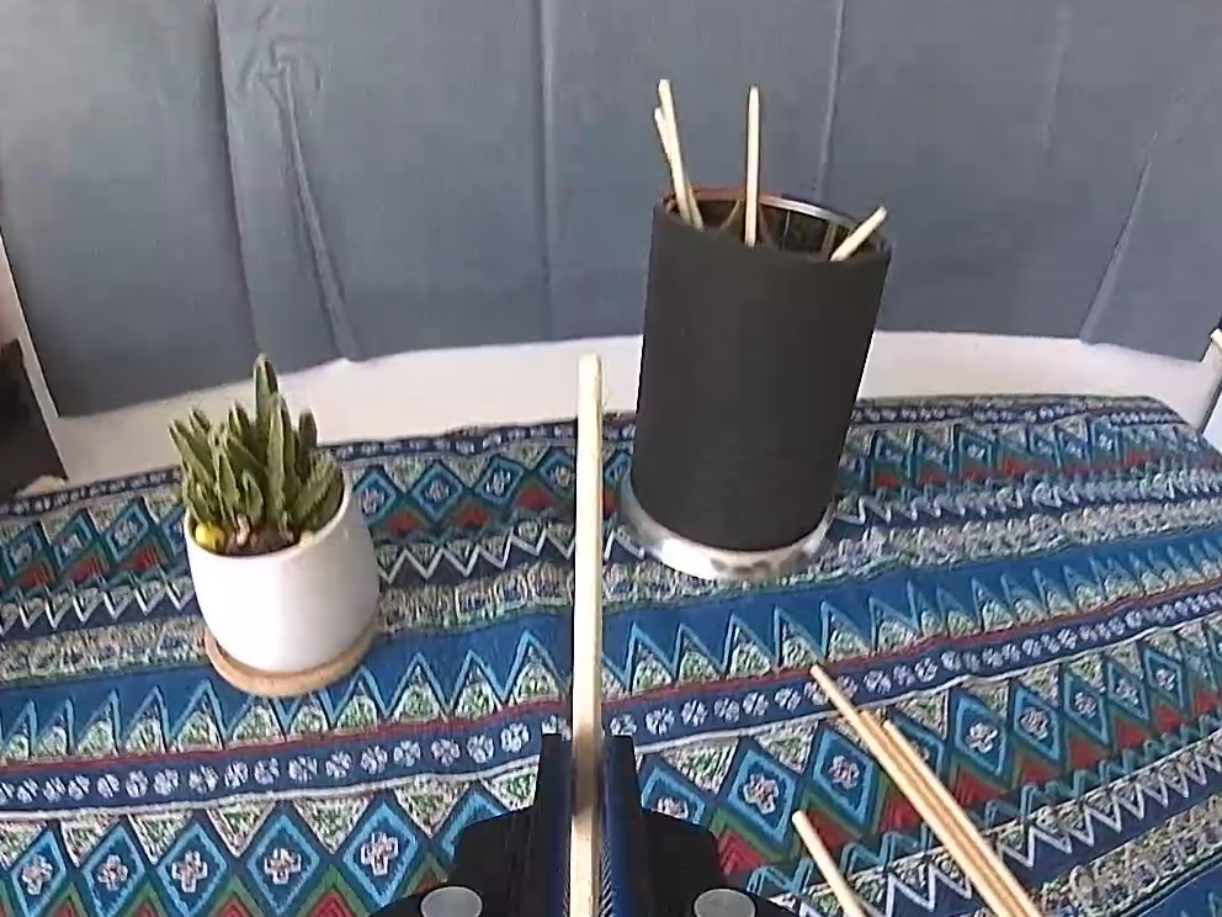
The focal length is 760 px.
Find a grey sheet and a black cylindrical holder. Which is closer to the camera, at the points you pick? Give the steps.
Grey sheet: at (582, 40), depth ≈ 38.5 cm
Black cylindrical holder: at (748, 383), depth ≈ 30.5 cm
Compare the depths: 30.5 < 38.5
Closer: black cylindrical holder
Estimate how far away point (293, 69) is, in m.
0.363
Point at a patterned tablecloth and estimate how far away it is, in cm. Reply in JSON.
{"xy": [1135, 631], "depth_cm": 34.7}
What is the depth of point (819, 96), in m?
0.431
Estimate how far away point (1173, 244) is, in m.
0.548
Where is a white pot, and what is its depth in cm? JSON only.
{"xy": [275, 568], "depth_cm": 26.2}
